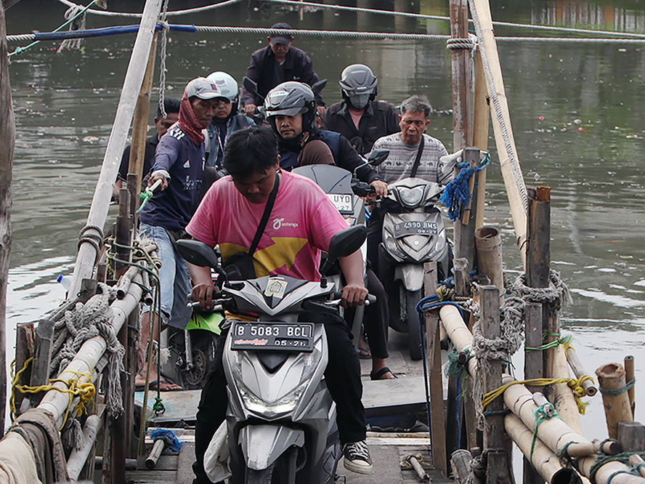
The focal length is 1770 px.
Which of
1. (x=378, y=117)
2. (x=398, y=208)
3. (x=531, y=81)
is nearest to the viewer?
(x=398, y=208)

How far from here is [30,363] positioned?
19.9 ft

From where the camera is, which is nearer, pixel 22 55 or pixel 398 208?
pixel 398 208

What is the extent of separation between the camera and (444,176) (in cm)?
1272

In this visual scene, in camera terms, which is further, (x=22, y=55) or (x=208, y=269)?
(x=22, y=55)

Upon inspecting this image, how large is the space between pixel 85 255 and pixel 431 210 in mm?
4330

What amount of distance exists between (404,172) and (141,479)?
16.1 feet

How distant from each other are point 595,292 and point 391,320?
4138 mm

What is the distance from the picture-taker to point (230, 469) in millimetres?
6776

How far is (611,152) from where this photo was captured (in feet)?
86.4

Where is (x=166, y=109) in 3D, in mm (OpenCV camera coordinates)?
(-1297, -1103, 14698)

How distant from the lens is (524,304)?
6.32 meters

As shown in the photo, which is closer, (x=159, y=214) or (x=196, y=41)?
(x=159, y=214)

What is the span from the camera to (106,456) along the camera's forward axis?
7688 millimetres

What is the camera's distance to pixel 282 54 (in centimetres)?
1736

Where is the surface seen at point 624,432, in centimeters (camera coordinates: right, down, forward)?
(78, 49, 454)

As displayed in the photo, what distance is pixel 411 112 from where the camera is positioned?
12588 millimetres

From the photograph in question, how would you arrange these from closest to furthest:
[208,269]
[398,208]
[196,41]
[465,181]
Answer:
1. [208,269]
2. [465,181]
3. [398,208]
4. [196,41]

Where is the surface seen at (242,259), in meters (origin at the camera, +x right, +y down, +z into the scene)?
(-0.34, 0.08, 7.52)

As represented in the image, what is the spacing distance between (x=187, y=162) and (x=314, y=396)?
483cm

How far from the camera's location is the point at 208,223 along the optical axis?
7.67 m

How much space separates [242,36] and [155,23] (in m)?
47.2

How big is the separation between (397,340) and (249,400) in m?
6.10
